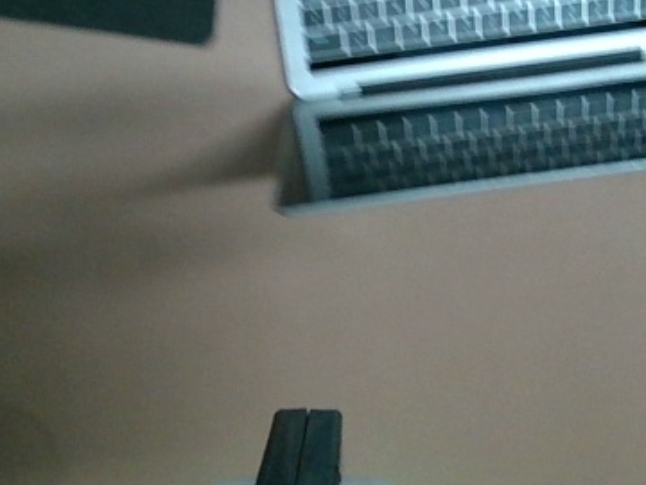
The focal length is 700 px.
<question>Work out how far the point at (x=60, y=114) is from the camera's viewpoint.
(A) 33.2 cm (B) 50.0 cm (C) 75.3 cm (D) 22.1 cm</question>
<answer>B</answer>
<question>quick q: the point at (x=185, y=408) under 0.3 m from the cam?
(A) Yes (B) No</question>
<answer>B</answer>
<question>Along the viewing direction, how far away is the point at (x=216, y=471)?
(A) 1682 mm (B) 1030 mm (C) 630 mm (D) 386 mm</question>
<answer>C</answer>
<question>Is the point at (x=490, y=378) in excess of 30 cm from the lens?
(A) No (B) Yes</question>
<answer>B</answer>
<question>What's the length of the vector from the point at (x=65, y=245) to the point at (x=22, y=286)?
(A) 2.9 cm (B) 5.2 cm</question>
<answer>B</answer>
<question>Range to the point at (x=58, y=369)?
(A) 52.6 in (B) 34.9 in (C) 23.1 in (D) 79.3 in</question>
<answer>C</answer>
